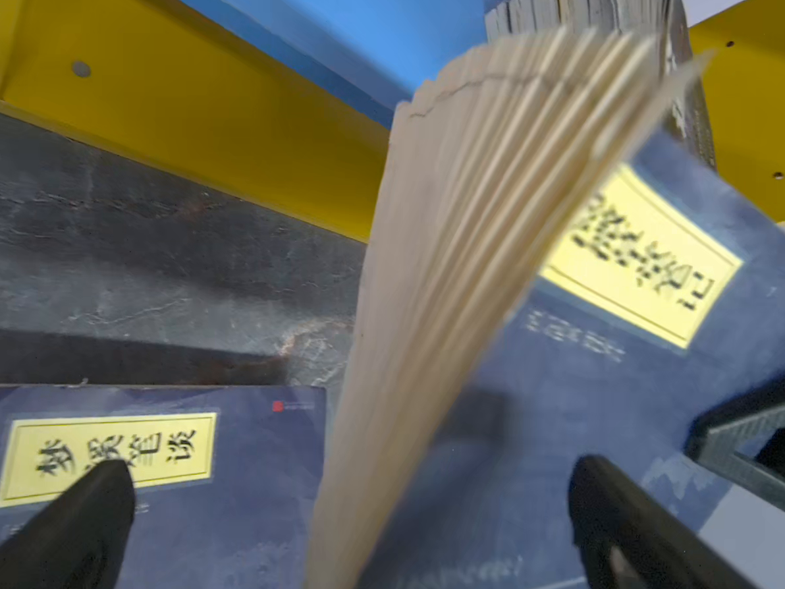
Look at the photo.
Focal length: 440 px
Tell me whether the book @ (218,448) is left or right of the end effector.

left

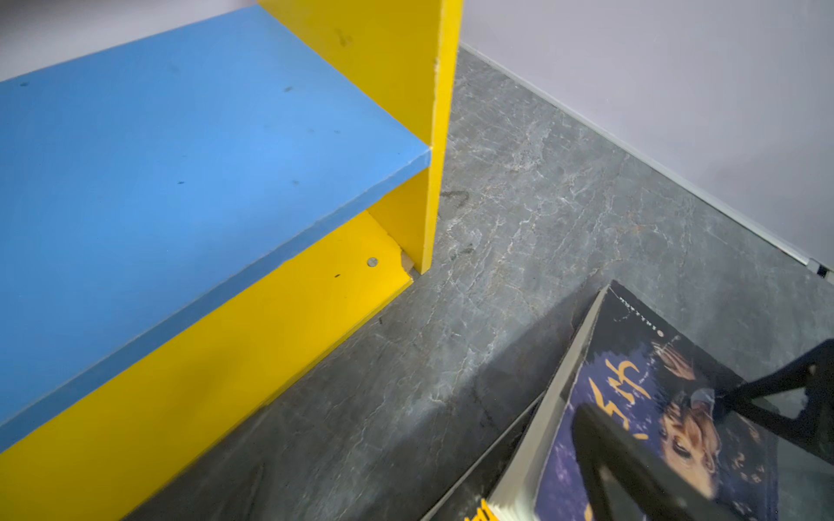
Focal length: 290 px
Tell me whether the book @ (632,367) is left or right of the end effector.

right

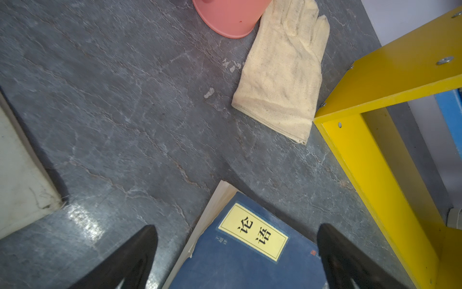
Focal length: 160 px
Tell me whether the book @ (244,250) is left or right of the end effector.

right

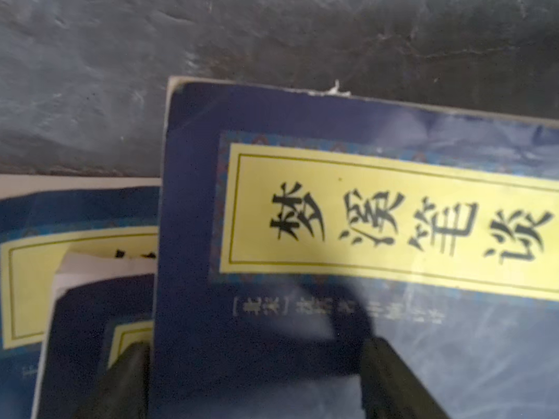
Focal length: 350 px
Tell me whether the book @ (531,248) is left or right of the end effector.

right

